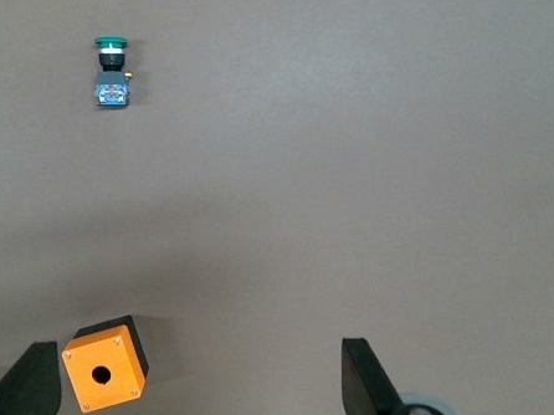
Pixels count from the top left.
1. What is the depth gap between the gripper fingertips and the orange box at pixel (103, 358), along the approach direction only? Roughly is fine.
about 0.36 m
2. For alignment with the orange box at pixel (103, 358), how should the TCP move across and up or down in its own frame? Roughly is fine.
0.13 m left, then 0.19 m down
